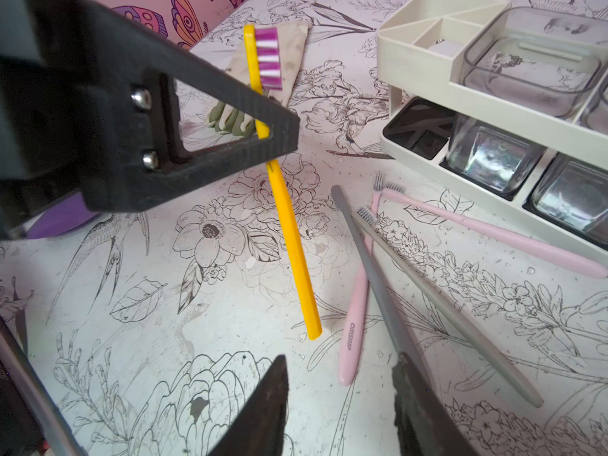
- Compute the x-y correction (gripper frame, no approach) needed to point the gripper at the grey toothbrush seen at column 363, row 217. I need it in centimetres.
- right by 2.1cm and down by 2.1cm
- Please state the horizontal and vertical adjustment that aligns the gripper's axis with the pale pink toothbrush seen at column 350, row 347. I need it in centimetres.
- right by 0.7cm and down by 7.9cm
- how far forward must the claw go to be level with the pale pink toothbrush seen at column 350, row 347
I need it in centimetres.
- 7.4cm
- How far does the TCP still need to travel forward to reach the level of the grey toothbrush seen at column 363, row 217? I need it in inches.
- 6.6in
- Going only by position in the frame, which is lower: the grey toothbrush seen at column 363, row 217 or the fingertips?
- the fingertips
